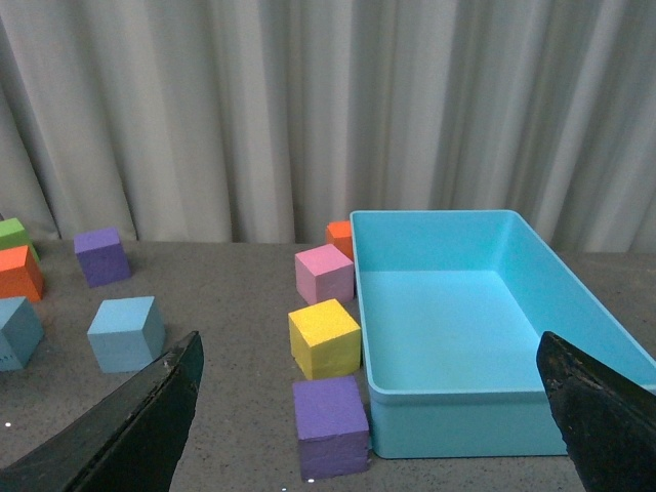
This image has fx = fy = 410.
<question>Where in the image do you see any scuffed block, and how far from the camera (in metres)? Don't guess: give 'can't see it' if it isn't shown.</question>
<answer>(15, 330), 0.461 meters</answer>
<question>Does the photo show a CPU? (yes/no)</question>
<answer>no</answer>
<question>Compute the norm of the vector from the point at (388, 155) to the point at (527, 82). [metres]</question>
<answer>0.230 meters</answer>
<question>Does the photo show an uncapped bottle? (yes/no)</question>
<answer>no</answer>
<question>Locate a smooth block with one point. Don't guess: give 'can't see it' if it isn't shown.</question>
<answer>(125, 333)</answer>
<question>Which is closest to the camera between the point at (469, 154) and the point at (562, 309)?</question>
<answer>the point at (562, 309)</answer>
